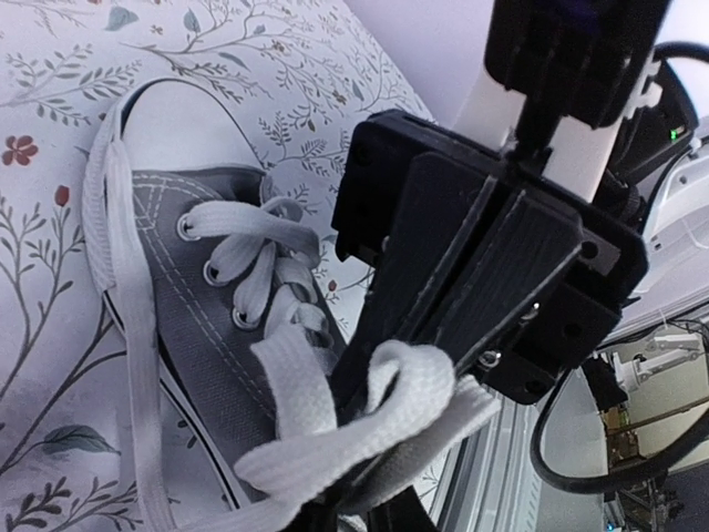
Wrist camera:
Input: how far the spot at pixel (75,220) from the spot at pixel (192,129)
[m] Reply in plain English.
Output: Around 0.059 m, point to point.
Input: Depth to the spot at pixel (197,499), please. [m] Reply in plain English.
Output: The camera is 0.111 m from the spot at pixel (197,499).
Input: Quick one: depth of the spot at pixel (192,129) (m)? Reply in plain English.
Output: 0.129 m.
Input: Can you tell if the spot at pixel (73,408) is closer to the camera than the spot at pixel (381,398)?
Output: no
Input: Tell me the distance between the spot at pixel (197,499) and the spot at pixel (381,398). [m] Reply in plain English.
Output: Best guess: 0.108 m.
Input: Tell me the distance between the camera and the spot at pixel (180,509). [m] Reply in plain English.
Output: About 0.105 m from the camera.
